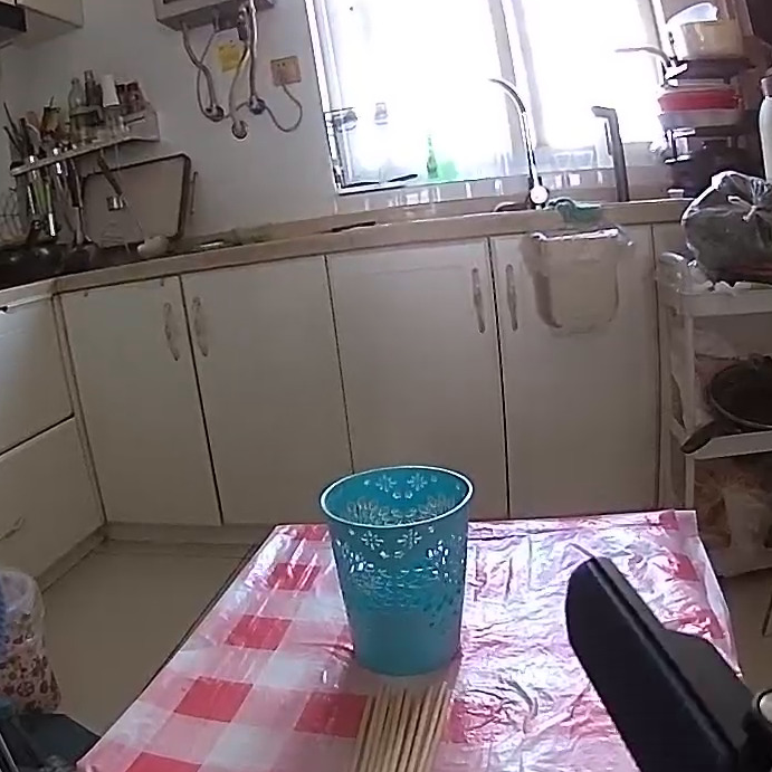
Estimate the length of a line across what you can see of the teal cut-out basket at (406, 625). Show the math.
Real size ≈ 10.9 cm
Edge pixels: (337, 570), (466, 570)
Apparent size = 466 - 337 = 129 px
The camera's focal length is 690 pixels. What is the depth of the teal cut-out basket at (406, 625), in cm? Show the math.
Depth = focal length * real size / apparent size = 690 * 10.9 / 129 = 58.3 cm
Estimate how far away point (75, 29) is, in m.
2.117
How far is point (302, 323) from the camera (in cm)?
159.9
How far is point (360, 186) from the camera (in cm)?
204.8
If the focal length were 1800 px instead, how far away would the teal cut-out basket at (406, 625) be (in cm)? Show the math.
Depth = focal length * real size / apparent size = 1800 * 10.9 / 129 = 152.1 cm
